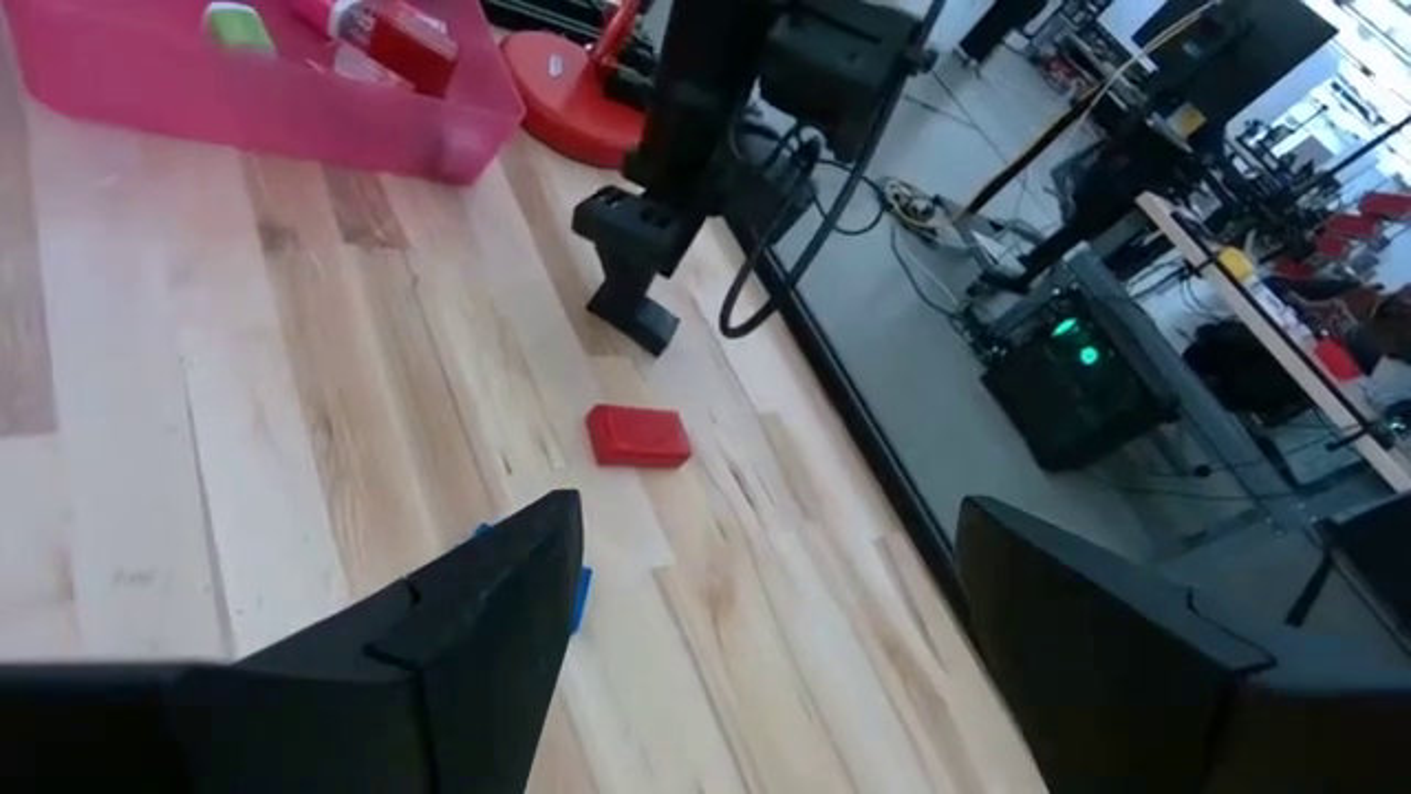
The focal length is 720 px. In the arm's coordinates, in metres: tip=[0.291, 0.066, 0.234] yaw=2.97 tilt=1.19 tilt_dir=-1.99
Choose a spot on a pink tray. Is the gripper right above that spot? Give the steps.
Pink tray: pixel (124, 67)
Where the gripper would land: below the picture
Offset right in the picture: about -0.228 m
Offset up in the picture: about 0.296 m
Picture right, in the arm's axes = (cos(yaw), sin(yaw)) = (cos(2.97), sin(2.97)) = (-0.985, 0.171)
Picture up, in the arm's axes = (-sin(yaw), cos(yaw)) = (-0.171, -0.985)
Move = offset right * picture right + offset up * picture up = -0.228 * (-0.985, 0.171) + 0.296 * (-0.171, -0.985) = (0.174, -0.331) m
New position = tip + move = (0.291, 0.066) + (0.174, -0.331) = (0.465, -0.265) m
Distance to move = sqrt(0.174^2 + (-0.331)^2) = 0.374 m
Lined up (within 0.02 m)? 0.374 >= 0.02, so no
